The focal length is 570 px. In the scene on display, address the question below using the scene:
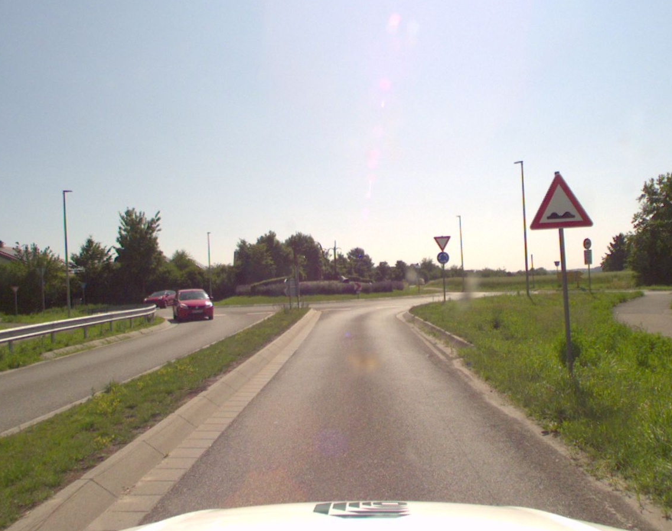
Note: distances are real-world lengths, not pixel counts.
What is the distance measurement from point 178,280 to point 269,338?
191ft

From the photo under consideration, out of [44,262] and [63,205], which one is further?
[44,262]

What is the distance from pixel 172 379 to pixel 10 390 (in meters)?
3.09

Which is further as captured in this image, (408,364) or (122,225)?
(122,225)

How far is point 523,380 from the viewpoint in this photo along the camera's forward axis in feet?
22.4

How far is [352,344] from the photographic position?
40.7 ft

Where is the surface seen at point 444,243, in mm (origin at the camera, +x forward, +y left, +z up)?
(28184, -5417, 1021)

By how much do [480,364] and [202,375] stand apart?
13.7 feet

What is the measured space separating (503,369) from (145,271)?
196 ft

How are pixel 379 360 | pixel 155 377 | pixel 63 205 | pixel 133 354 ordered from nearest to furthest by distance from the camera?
pixel 155 377, pixel 379 360, pixel 133 354, pixel 63 205

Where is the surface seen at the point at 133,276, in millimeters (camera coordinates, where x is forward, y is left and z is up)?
(63605, 22222, -1218)

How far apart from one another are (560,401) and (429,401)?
1342 mm

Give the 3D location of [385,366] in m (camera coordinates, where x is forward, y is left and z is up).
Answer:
(8.75, -0.76, -1.54)

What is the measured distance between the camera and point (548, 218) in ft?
26.5

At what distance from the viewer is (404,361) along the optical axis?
31.5 ft

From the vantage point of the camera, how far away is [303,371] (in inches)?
340

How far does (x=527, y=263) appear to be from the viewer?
112 feet

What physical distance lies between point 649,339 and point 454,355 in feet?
10.3

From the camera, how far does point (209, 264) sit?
6482cm

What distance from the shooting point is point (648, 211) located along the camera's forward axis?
6043 centimetres

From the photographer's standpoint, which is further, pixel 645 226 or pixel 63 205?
pixel 645 226

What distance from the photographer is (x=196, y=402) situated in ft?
19.9

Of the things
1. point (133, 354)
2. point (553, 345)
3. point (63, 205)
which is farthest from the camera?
point (63, 205)
